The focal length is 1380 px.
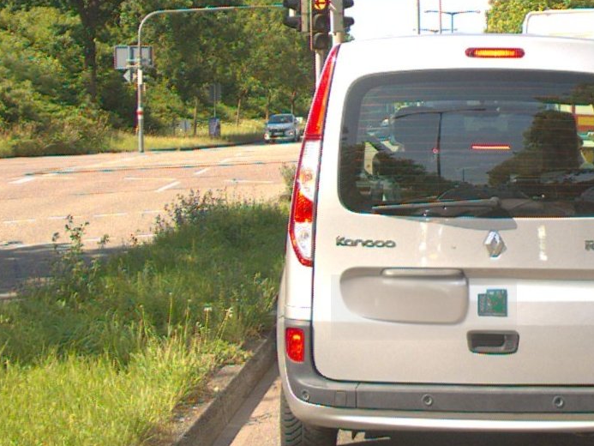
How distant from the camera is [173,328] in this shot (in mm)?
8165

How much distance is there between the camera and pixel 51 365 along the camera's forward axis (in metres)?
7.14

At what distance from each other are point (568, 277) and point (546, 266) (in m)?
0.11

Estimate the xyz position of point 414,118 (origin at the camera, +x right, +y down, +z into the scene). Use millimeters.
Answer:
(602, -509, 7087)

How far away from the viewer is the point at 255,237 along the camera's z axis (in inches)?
537

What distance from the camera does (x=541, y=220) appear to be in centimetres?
551

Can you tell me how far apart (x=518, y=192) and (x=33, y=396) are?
226 cm

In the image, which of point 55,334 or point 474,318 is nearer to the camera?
point 474,318

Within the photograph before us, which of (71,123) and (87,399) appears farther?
(71,123)

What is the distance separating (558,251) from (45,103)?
54.3 metres

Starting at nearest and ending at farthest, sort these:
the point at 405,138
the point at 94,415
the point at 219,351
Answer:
1. the point at 94,415
2. the point at 405,138
3. the point at 219,351

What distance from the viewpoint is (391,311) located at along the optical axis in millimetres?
5412

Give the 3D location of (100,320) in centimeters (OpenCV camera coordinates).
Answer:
(-111, 52, 815)

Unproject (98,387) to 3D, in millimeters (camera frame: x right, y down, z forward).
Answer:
(-838, 662, 6119)

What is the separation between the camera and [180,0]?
68.5 metres

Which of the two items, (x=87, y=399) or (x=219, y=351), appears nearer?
(x=87, y=399)

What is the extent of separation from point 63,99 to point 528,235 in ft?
197

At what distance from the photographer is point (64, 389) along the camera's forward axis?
6.14 meters

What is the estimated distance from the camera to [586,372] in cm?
533

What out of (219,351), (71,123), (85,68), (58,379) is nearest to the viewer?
(58,379)

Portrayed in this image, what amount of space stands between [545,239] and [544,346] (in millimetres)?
386

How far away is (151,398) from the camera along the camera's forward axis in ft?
20.0

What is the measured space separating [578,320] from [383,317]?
31.9 inches
